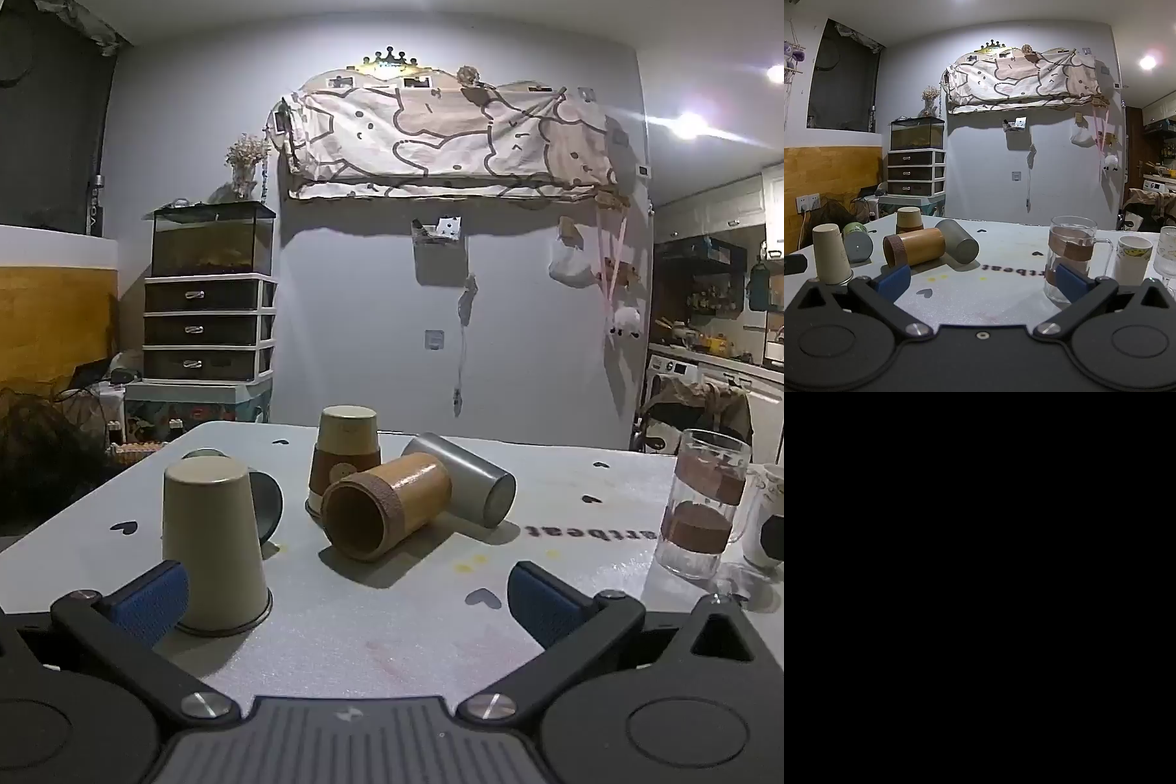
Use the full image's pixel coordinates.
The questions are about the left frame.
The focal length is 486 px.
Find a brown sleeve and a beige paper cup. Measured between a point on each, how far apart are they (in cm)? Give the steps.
Brown sleeve: at (699, 529), depth ≈ 34.1 cm
Beige paper cup: at (213, 550), depth ≈ 28.2 cm
Offset in the image plane ≈ 39.1 cm
Depth offset = 34.1 - 28.2 = 5.9 cm
Distance = sqrt(offset in the image plane^2 + depth offset^2) = sqrt(39.1^2 + 5.9^2) = 39.5 cm
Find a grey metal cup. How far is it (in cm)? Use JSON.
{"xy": [462, 478], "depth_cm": 45.3}
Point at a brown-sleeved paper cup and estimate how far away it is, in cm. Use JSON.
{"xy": [345, 456], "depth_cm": 45.4}
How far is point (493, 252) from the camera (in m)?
1.204
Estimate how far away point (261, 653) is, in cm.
27.6
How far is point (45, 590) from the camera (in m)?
0.309
